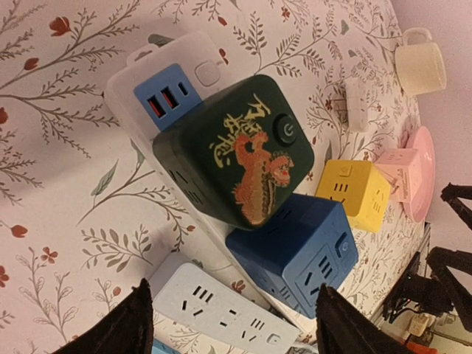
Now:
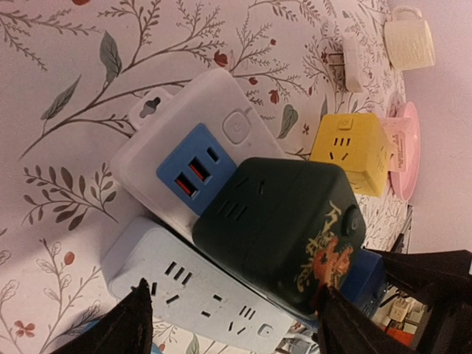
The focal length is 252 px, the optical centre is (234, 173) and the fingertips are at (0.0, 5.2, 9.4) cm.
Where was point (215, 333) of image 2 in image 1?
[231, 339]
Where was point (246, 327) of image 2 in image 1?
[257, 336]
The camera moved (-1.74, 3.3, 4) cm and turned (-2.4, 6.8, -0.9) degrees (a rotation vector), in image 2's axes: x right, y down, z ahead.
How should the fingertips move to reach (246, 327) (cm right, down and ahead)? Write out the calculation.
Match in image 1: (257, 336)
Lens distortion: too large to triangulate
Estimated depth ≈ 16.0 cm
Right of the camera ≈ 0.9 cm
Down from the camera ≈ 11.2 cm
From the fingertips = (right, down, depth) − fingertips = (0.9, 11.2, 16.0) − (0.0, 5.2, 9.4) = (0.9, 6.0, 6.6) cm
Between the fingers? no
